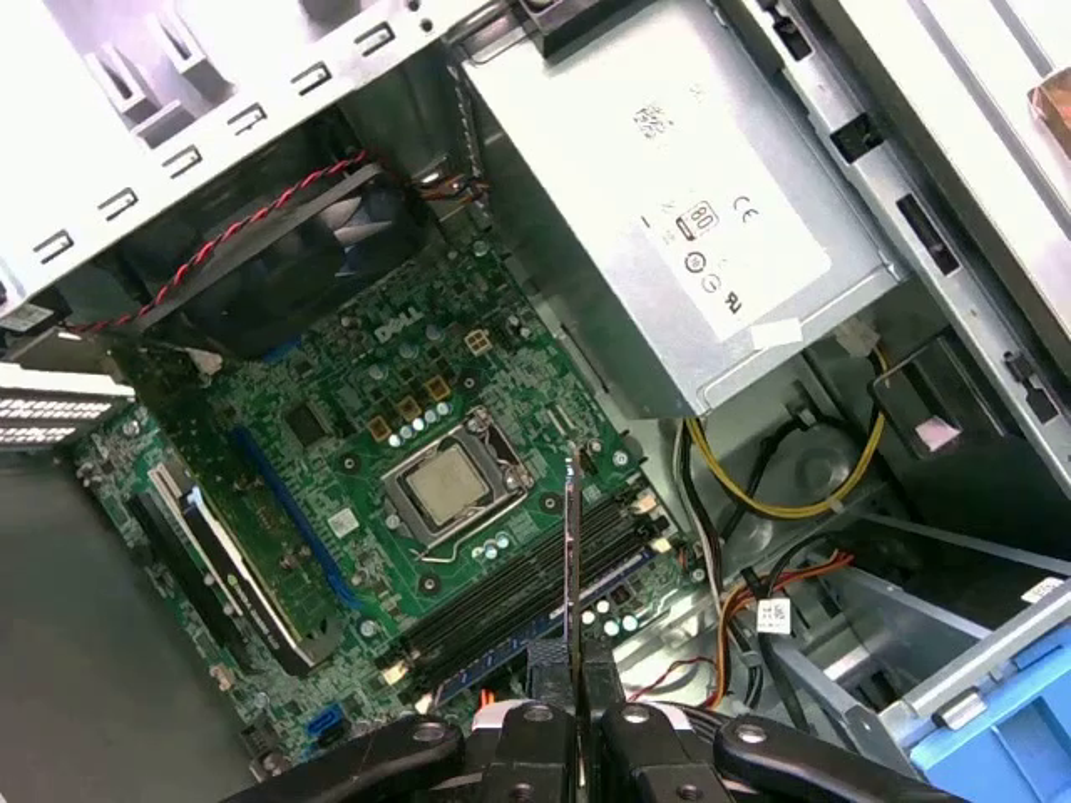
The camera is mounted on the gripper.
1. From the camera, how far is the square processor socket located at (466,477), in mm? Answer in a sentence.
The square processor socket located at (466,477) has a depth from the camera of 338 mm.
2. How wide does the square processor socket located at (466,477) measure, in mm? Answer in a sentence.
Measured across, the square processor socket located at (466,477) comes to 68 mm.
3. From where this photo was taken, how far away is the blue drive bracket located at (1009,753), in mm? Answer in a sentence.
The blue drive bracket located at (1009,753) lies at roughly 188 mm from the camera.
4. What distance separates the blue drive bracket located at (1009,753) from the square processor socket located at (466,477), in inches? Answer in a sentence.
The square processor socket located at (466,477) lies at a distance from the blue drive bracket located at (1009,753) of about 9.3 in.
